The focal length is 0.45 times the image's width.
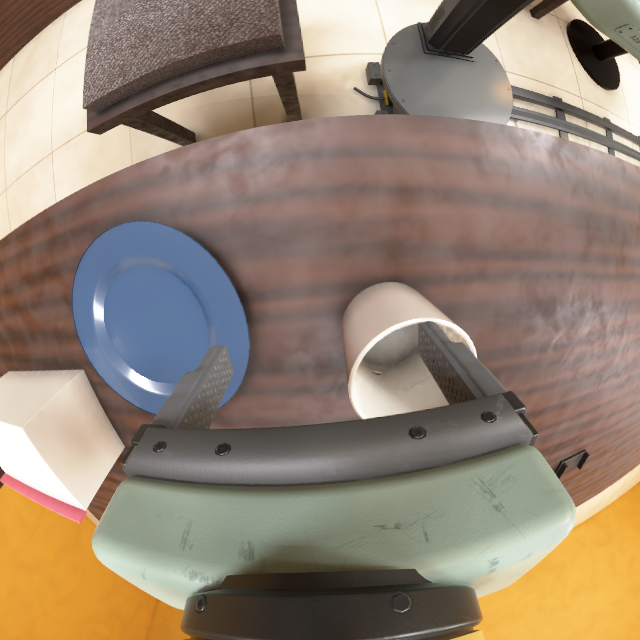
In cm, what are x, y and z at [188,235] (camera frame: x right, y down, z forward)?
(-11.8, -7.6, 23.3)

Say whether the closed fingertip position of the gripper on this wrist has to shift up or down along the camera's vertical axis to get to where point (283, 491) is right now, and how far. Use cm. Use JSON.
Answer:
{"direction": "down", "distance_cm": 2.0}

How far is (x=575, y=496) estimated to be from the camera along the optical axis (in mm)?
464

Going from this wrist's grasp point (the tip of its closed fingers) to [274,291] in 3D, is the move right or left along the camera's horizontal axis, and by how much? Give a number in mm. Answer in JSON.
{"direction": "left", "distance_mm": 42}

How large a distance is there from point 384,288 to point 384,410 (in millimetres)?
97

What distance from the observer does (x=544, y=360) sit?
28.6 centimetres

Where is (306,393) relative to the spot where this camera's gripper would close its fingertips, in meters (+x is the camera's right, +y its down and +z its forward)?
(-0.016, 0.060, 0.132)

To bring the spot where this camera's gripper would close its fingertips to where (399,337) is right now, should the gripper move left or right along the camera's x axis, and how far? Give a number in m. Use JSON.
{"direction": "right", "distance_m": 0.073}

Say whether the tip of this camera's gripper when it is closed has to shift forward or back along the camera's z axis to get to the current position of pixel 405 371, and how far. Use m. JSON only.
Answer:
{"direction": "forward", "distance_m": 0.095}

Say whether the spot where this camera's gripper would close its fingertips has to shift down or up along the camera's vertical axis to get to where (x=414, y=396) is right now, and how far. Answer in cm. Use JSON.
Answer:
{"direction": "down", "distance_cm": 4.6}

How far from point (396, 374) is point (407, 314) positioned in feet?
0.345

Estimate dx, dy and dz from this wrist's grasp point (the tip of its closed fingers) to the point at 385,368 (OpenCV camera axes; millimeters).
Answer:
(61, 30, 107)

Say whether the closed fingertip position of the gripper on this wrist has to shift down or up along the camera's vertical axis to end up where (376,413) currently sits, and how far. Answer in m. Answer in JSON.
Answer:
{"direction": "down", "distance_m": 0.052}

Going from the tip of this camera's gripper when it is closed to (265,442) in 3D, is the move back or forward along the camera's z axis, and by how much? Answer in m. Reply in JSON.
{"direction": "back", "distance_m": 0.093}

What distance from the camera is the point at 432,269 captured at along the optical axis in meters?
0.246

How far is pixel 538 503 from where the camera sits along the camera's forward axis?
0.123 feet

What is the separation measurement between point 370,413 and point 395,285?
10.6cm

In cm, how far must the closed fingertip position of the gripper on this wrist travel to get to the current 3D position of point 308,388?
14.1

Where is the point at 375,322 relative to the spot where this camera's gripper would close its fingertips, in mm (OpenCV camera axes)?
(34, -15, 18)

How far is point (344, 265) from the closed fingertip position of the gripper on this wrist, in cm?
10.6
